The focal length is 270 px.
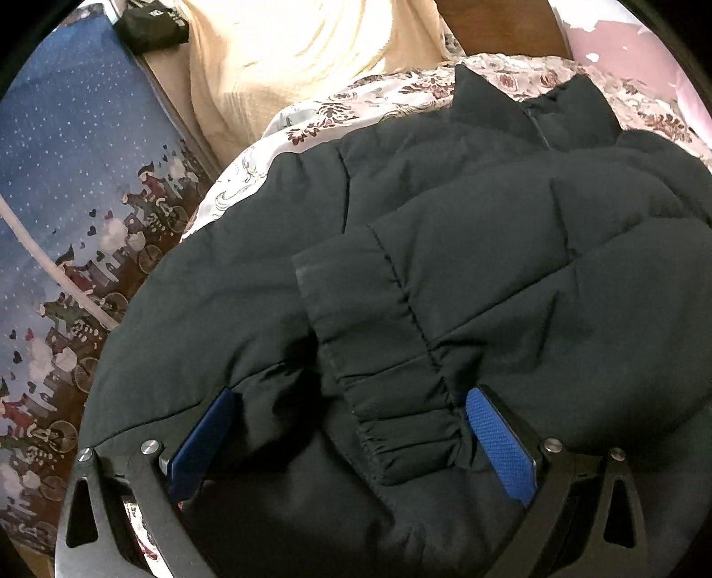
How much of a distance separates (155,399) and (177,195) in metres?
0.86

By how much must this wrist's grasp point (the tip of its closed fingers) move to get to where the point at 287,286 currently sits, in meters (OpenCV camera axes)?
(-0.036, -0.047, 0.012)

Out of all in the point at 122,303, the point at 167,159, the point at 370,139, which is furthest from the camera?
the point at 167,159

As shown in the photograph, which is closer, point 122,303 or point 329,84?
point 122,303

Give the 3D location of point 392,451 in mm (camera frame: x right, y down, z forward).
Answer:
(15, 57, 98)

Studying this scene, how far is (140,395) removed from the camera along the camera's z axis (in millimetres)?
120

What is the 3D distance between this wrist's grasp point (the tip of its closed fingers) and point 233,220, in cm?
15.2

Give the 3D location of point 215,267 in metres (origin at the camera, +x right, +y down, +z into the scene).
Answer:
(-0.094, -0.027, 0.166)

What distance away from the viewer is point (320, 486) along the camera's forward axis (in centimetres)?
9.7

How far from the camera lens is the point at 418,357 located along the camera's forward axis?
10.4 centimetres

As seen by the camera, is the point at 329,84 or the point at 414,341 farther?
the point at 329,84

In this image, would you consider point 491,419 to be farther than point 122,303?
No

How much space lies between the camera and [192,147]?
2.754ft

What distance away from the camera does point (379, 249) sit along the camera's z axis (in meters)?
0.12

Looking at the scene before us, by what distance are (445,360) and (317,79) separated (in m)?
1.06

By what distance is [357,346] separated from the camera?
0.11 m

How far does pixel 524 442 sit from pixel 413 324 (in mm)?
61

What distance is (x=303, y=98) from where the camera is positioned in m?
0.75

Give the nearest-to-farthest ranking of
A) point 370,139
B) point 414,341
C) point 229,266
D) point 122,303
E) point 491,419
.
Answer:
point 491,419 → point 414,341 → point 229,266 → point 370,139 → point 122,303

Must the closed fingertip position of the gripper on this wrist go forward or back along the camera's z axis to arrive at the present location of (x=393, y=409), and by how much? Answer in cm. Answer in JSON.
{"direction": "back", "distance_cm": 2.8}

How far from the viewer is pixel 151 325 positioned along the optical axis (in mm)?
154

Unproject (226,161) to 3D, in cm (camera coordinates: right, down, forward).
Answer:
(-56.4, -64.6, 98.5)

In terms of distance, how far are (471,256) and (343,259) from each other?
2.13 inches

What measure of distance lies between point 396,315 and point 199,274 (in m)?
0.14

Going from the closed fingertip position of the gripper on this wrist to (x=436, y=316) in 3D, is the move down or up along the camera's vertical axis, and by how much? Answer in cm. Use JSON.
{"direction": "up", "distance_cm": 3.2}

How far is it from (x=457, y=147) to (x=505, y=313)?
142mm

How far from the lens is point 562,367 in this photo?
3.54 inches
